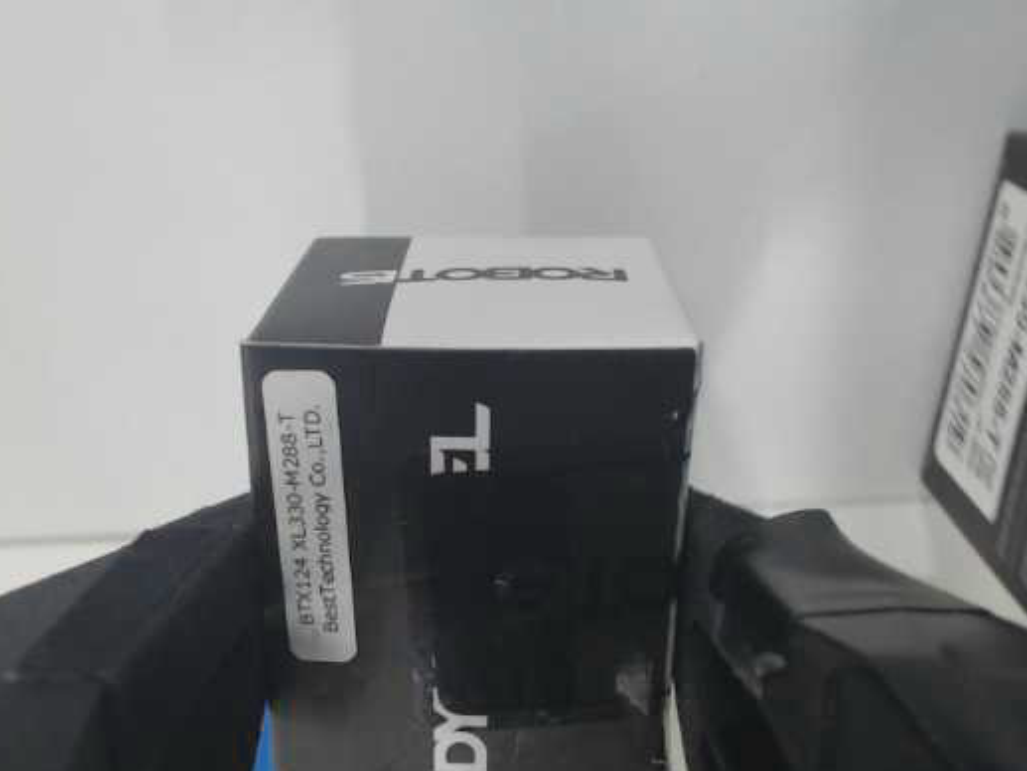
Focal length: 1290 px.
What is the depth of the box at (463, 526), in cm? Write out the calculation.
True size ≈ 4.5 cm
Edges: (259, 526), (680, 526)
Size in the image = 680 − 259 = 421 px
Distance from the camera = focal length × true size / size in the image = 1290 × 4.5 / 421 = 13.8 cm
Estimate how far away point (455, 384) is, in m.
0.13
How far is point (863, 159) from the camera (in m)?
0.19
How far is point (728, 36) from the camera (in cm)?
18.9
